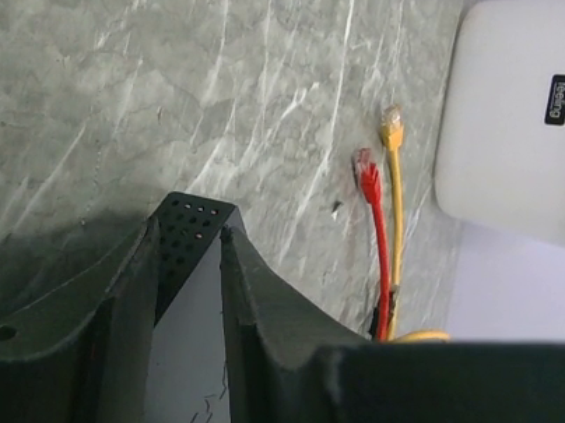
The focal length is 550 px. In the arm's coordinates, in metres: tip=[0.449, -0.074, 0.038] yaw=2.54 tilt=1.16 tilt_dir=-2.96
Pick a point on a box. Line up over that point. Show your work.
Box: at (186, 320)
Spot straight below the gripper: (121, 221)
Error right in the image ≈ 0.005 m
Error up in the image ≈ -0.029 m
Image right, in the arm's axes = (cos(yaw), sin(yaw)) = (cos(2.54), sin(2.54)) = (-0.824, 0.566)
Image up, in the arm's axes = (-sin(yaw), cos(yaw)) = (-0.566, -0.824)
Move = error right * image right + error up * image up = 0.005 * (-0.824, 0.566) + (-0.029) * (-0.566, -0.824) = (0.012, 0.027) m
New position = tip + move = (0.449, -0.074) + (0.012, 0.027) = (0.461, -0.047) m
Length of the move = sqrt(0.012^2 + 0.027^2) = 0.030 m
Lined up before the move (within 0.02 m)? 0.030 >= 0.02, so no
